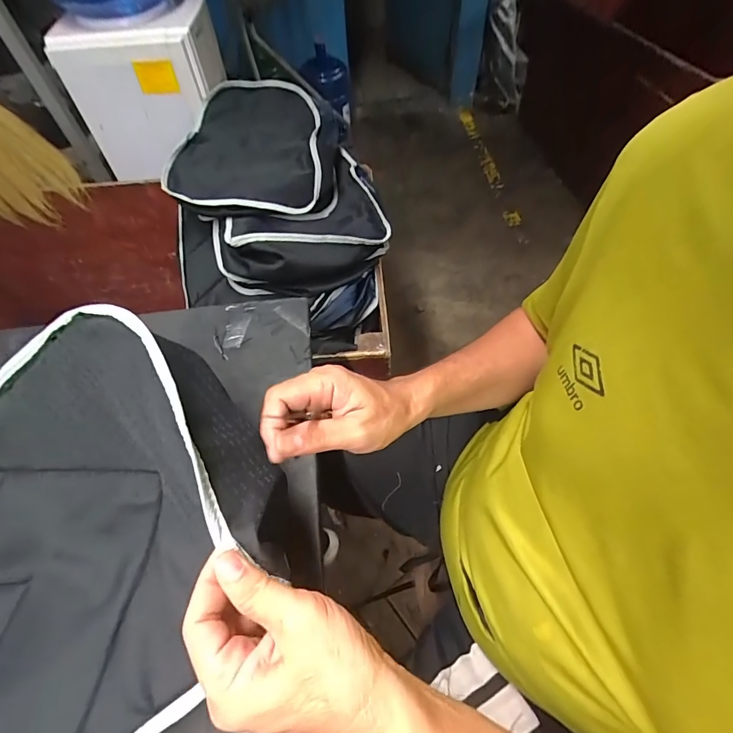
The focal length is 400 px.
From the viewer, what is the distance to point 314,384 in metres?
0.311

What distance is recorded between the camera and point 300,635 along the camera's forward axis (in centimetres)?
22.4

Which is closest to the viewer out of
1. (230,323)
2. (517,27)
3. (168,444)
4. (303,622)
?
(303,622)

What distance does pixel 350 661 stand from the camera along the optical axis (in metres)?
0.221

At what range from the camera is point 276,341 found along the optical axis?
0.508m

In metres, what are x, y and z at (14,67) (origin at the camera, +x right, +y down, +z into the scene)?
(-1.049, -0.892, 1.200)

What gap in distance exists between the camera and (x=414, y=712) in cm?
22.2

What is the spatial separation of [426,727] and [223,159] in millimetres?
934

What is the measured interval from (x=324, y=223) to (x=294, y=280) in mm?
188

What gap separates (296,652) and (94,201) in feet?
4.138

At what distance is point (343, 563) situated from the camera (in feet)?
3.536

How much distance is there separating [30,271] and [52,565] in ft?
4.290

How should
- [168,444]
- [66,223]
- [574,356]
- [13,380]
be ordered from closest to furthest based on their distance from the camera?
[574,356]
[168,444]
[13,380]
[66,223]

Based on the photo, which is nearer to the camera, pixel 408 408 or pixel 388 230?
pixel 408 408

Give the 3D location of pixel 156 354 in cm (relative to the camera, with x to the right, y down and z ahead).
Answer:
(-16.4, -0.9, 31.5)

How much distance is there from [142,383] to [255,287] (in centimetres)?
48.5

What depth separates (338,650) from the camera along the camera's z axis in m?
0.222

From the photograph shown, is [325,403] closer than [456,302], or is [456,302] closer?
[325,403]

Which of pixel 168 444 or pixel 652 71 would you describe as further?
pixel 652 71

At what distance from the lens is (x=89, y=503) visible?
1.115ft

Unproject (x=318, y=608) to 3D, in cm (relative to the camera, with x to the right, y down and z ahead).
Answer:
(-2.8, 14.2, 23.6)

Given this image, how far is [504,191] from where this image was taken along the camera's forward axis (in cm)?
193.5

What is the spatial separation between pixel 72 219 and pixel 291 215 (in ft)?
2.498
